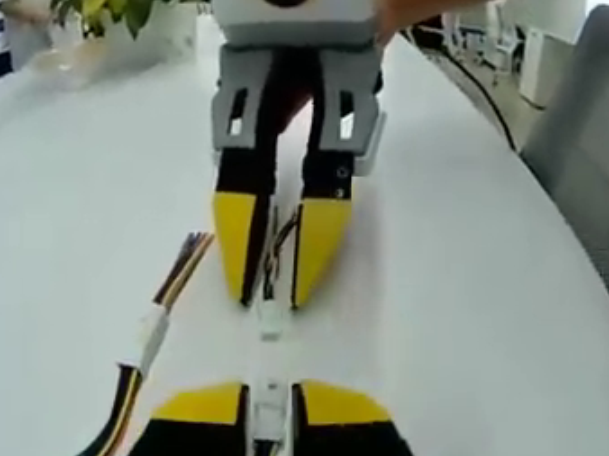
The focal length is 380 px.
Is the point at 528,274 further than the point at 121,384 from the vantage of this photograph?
Yes

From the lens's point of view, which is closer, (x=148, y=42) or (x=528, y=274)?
(x=528, y=274)

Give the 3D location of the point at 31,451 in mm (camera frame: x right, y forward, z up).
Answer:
(-102, 99, -89)

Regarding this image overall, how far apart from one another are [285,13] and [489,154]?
239 millimetres

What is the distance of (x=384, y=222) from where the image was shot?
0.226 metres

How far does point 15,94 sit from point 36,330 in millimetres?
728

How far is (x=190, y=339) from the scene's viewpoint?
154 millimetres

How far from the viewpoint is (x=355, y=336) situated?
0.157 m

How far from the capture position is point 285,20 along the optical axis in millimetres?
156

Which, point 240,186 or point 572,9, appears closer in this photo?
point 240,186

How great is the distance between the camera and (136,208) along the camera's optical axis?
23.8cm

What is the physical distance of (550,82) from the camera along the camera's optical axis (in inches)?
112.77

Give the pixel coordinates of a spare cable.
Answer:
(145,345)

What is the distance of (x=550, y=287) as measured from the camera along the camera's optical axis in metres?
0.175

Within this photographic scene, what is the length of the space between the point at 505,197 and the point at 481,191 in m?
0.019

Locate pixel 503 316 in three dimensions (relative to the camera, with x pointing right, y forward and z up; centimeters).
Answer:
(9.6, 16.2, -4.3)

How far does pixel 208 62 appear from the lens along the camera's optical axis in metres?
0.625

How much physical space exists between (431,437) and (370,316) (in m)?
0.064
